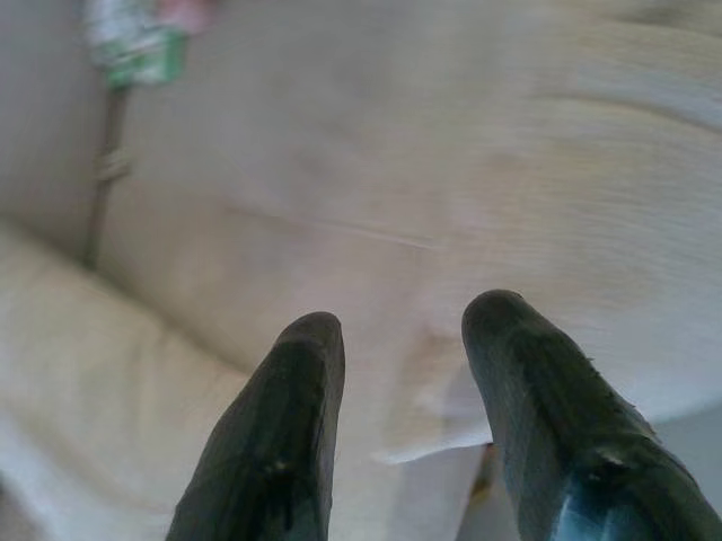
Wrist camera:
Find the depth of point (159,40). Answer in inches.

Its depth is about 21.5in.

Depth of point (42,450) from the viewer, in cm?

It's roughly 42.4cm from the lens.

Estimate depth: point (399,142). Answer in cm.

Its depth is about 32.5cm.

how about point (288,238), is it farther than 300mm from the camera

yes

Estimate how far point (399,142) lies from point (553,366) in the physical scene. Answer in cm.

Just about 27.9cm.

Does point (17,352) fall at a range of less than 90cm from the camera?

yes

